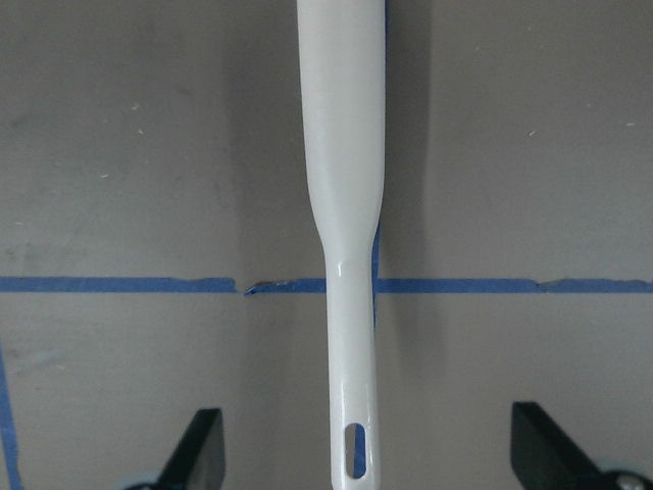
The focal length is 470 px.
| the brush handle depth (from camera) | 20.9 cm. |
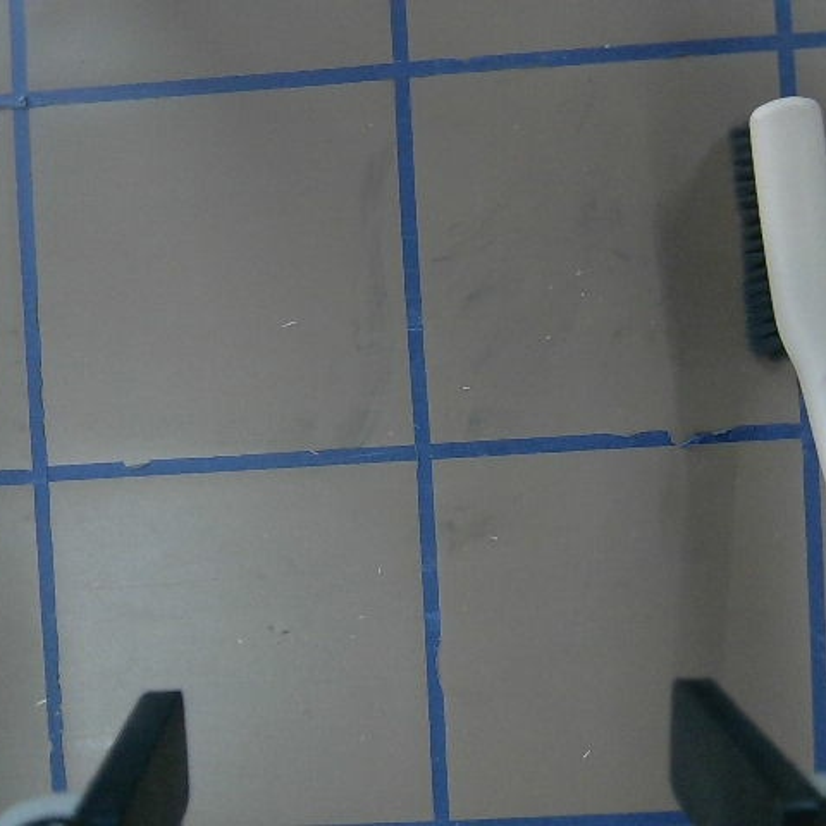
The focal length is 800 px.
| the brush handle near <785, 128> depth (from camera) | 43.3 cm. |
